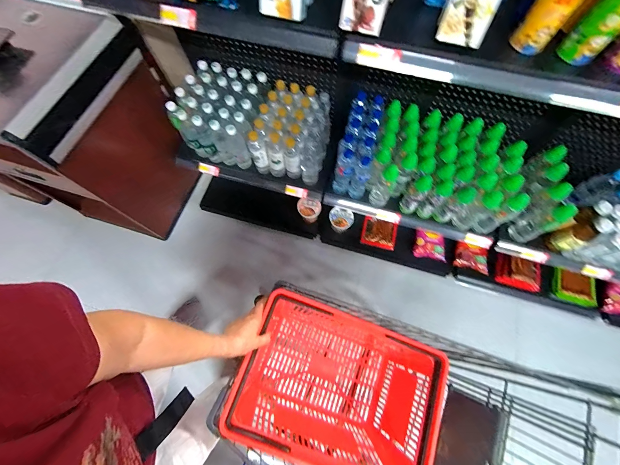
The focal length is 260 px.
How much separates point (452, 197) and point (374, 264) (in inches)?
22.57

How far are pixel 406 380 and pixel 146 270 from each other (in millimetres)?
1393

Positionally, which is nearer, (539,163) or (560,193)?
(560,193)

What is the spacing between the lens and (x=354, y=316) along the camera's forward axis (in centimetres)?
68.7

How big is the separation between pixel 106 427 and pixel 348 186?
3.207 ft

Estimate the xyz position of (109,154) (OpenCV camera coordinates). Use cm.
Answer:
(-84.7, -32.9, 110.8)

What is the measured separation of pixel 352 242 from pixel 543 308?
1021 millimetres

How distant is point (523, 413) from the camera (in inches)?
22.64

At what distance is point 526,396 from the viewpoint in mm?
588

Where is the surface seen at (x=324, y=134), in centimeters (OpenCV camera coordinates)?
(6.4, -44.3, 118.1)

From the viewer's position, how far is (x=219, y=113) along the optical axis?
0.997m

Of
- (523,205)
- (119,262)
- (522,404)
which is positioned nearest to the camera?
(522,404)

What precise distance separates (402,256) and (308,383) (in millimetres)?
795

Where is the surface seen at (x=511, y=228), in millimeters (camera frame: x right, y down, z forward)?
(774, -14, 1007)

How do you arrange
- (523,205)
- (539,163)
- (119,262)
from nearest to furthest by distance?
(523,205) → (539,163) → (119,262)

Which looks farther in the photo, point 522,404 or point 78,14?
point 78,14

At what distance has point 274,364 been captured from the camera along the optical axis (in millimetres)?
832

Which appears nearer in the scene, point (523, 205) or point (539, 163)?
point (523, 205)

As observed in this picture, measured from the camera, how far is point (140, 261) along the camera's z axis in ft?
4.763

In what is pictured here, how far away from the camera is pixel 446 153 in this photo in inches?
35.63

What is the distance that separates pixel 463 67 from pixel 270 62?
2.418 feet

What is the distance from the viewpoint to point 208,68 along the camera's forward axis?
1115 millimetres

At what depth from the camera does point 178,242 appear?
4.868 feet
